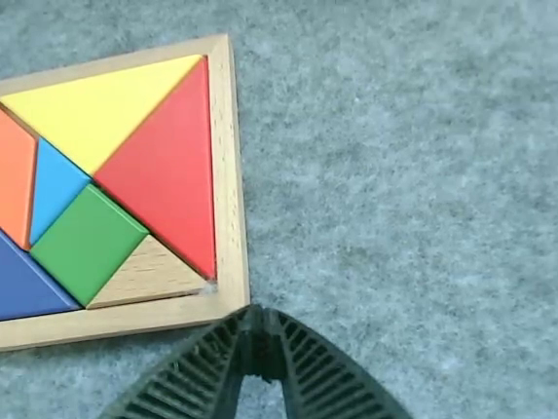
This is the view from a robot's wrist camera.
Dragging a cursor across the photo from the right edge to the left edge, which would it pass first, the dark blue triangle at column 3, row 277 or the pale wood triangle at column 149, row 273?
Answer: the pale wood triangle
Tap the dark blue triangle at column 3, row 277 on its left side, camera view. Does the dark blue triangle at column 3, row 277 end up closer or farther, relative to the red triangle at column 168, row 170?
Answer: closer
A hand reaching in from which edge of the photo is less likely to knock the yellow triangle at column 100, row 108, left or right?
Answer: right
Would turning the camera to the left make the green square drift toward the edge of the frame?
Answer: no
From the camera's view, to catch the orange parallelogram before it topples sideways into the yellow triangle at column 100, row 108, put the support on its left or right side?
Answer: right
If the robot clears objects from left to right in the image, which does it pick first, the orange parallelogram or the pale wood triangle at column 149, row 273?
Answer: the orange parallelogram
